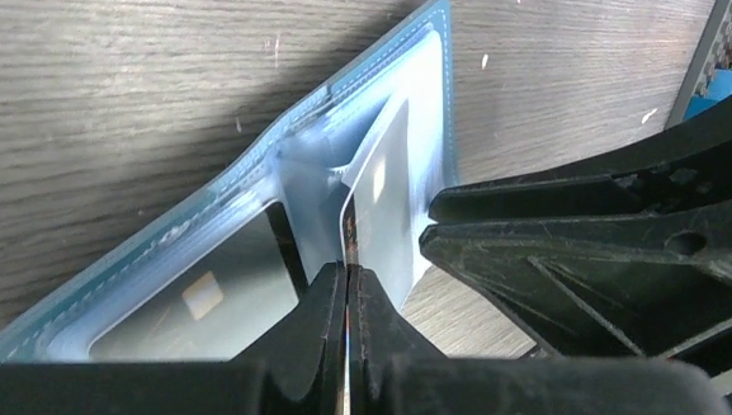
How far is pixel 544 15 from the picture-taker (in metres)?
0.24

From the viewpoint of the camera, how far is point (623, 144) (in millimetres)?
372

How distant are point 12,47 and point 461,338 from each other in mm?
239

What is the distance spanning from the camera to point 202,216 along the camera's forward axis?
0.424 ft

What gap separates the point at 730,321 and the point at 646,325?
0.02 m

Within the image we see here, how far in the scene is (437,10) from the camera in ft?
0.57

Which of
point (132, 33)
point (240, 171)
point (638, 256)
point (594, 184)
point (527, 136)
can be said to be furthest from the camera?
point (527, 136)

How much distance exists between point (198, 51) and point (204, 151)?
0.03m

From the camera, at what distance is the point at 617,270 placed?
0.567ft

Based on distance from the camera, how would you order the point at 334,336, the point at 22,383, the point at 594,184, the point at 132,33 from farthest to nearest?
the point at 594,184 → the point at 132,33 → the point at 334,336 → the point at 22,383

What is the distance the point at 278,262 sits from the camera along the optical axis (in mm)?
160

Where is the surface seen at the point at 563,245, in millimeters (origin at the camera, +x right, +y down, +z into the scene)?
(60, 12, 168)

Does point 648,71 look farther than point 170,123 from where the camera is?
Yes

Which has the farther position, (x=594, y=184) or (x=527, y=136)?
(x=527, y=136)

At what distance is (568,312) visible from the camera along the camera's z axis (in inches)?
7.38

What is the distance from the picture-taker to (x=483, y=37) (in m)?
0.21

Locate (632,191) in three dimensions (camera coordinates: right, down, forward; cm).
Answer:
(9.0, -0.6, 18.8)

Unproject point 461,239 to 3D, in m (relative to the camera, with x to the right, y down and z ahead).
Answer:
(0.031, 0.010, 0.181)

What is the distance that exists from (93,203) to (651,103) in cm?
38.1

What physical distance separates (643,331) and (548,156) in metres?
0.13

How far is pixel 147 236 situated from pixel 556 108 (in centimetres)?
22.0

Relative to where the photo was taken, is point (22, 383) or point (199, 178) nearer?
point (22, 383)

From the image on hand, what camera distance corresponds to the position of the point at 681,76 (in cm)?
42.1
